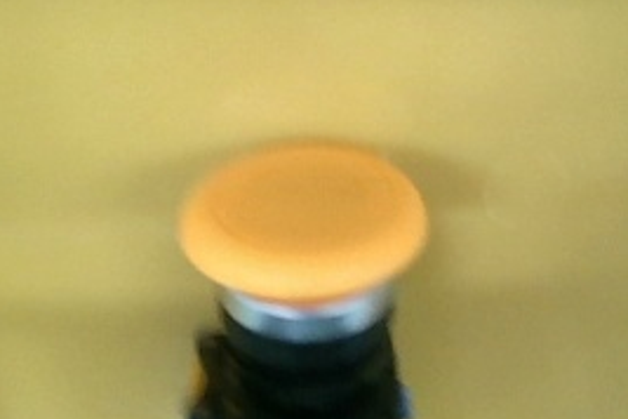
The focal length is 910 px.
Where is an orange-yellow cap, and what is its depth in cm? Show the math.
Location: (295, 224)
Edge pixels: (186, 254), (418, 193)
Span in pixels = √((418 - 186)² + (254 - 193)²) = 240 px
Actual span ≈ 4.0 cm
Depth = focal length × actual span / span in pixels = 910 × 4.0 / 240 = 15.2 cm
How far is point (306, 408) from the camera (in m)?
0.15
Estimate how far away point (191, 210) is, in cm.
15.2
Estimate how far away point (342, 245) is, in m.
0.14
